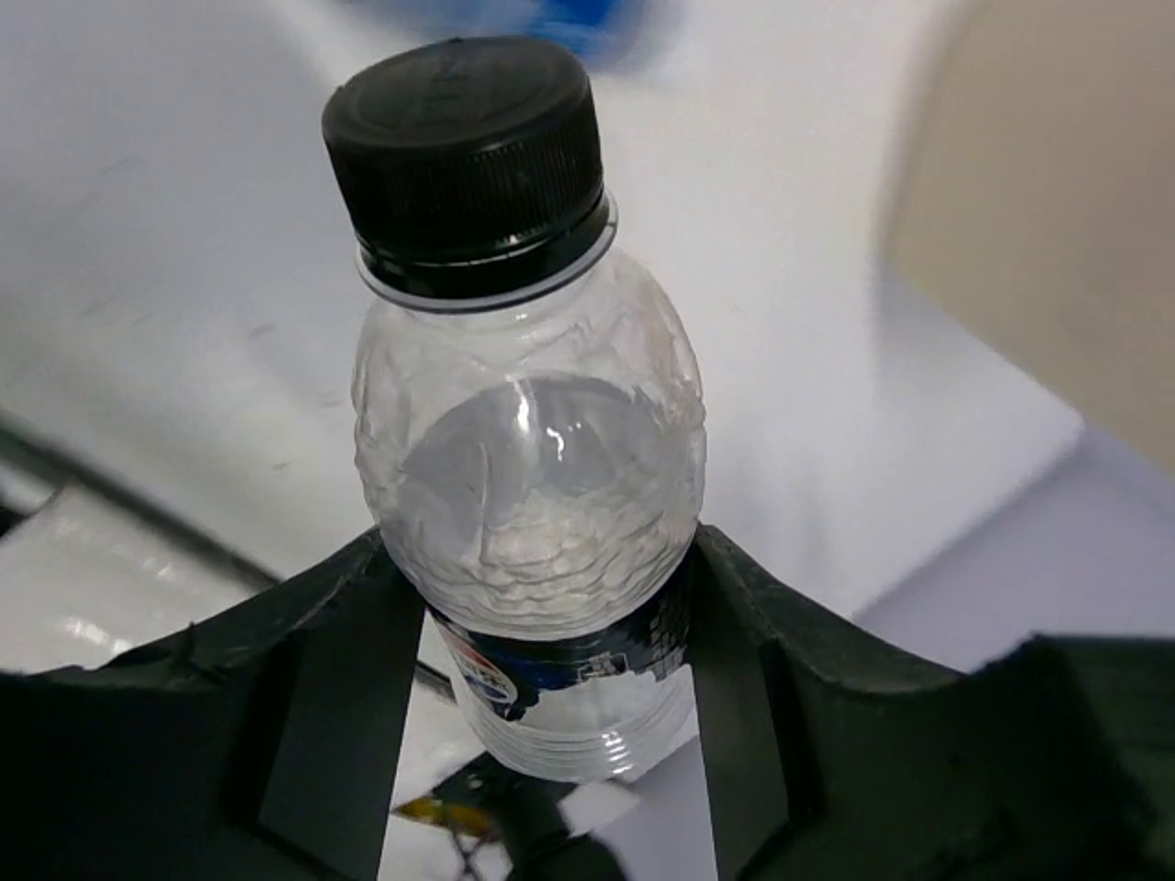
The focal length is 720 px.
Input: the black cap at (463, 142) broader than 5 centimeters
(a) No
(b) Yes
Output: (a) No
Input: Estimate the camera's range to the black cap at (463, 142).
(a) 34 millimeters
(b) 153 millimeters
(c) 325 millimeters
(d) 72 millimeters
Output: (d) 72 millimeters
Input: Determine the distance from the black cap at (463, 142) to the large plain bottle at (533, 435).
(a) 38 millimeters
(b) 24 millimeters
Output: (a) 38 millimeters
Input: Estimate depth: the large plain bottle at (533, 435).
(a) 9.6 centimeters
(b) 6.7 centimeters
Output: (a) 9.6 centimeters
